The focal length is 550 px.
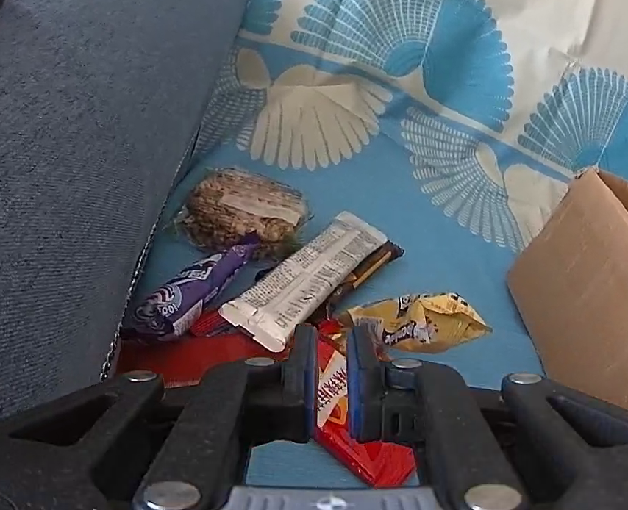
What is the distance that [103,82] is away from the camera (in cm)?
18.3

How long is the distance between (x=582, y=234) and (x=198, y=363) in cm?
29.5

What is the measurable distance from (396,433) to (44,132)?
0.124m

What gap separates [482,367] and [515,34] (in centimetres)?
41.3

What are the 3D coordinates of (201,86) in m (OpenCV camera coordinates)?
(-0.071, -0.104, 0.324)

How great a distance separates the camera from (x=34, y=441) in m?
0.071

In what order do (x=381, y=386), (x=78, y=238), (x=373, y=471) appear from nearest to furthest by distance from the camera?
(x=381, y=386)
(x=78, y=238)
(x=373, y=471)

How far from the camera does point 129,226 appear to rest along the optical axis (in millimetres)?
194

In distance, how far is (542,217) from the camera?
1.935ft

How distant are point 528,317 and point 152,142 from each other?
0.334m

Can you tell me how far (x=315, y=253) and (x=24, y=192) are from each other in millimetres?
237

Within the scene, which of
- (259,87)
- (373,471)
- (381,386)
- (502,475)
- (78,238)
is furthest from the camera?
(259,87)

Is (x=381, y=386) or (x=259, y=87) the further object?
(x=259, y=87)

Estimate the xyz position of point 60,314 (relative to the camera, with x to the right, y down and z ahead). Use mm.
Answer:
(-68, 17, 136)

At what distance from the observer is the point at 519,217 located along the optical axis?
0.570 meters

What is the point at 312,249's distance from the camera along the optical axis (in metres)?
0.354

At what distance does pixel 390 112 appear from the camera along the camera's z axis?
0.545m

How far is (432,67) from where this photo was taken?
54.6cm

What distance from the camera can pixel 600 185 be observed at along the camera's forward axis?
37.5cm

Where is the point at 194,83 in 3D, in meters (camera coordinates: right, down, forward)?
(-0.070, -0.098, 0.301)

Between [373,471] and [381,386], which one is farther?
[373,471]

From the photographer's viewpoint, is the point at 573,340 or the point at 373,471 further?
the point at 573,340

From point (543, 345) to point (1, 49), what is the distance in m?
0.400
